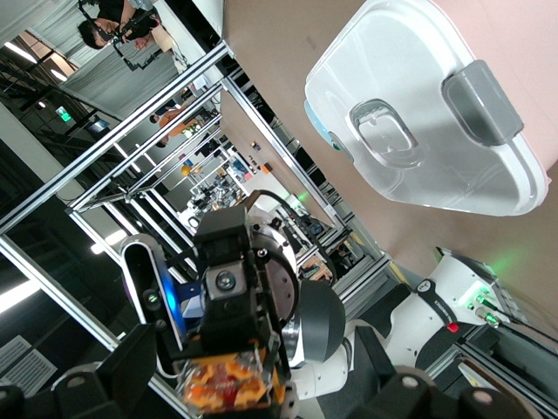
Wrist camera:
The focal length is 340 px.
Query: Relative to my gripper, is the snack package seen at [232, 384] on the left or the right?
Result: left
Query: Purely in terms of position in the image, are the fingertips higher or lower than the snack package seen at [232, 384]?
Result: higher
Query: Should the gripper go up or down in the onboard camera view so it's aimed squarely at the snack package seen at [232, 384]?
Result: down
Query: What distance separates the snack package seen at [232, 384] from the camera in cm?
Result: 17.7
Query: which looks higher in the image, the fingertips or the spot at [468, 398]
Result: the fingertips
